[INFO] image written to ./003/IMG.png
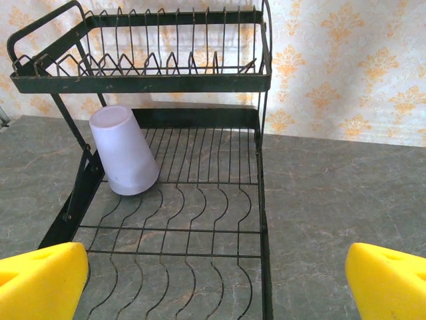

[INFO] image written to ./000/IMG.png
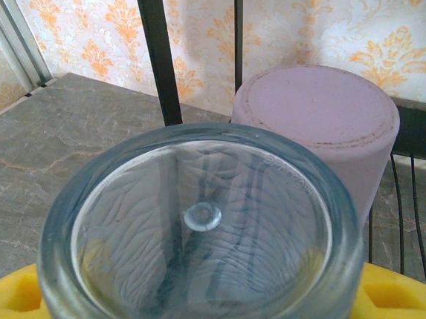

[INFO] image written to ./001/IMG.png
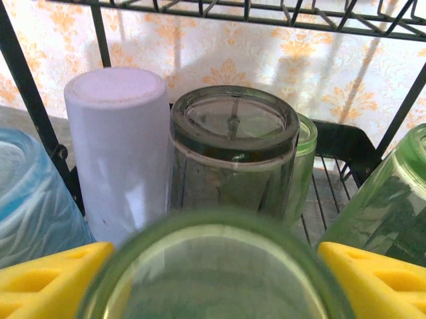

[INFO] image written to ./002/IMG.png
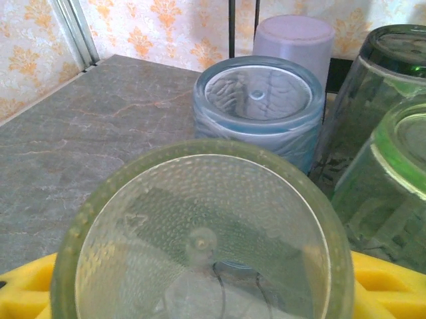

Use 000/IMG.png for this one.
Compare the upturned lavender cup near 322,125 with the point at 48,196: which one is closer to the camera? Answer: The upturned lavender cup near 322,125
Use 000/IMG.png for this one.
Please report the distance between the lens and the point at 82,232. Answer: 2.6 inches
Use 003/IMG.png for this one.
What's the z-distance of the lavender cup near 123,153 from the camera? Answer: 15.2 inches
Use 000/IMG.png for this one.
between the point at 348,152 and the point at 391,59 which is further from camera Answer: The point at 391,59
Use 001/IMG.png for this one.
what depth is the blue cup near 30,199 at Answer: 3.0 inches
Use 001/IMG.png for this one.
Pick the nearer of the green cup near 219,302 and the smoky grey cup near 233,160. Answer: The green cup
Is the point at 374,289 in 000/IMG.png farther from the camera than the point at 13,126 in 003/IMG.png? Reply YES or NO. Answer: NO
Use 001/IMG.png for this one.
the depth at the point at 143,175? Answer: 6.2 inches
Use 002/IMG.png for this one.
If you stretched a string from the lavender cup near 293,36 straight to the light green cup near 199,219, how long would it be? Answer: 6.6 inches
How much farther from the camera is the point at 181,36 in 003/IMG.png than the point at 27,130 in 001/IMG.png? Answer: 2.9 inches
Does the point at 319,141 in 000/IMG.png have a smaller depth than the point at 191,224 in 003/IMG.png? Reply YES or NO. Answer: YES
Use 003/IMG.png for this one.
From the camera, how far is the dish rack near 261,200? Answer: 14.1 inches
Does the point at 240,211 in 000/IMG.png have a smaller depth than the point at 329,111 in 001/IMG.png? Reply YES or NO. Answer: YES
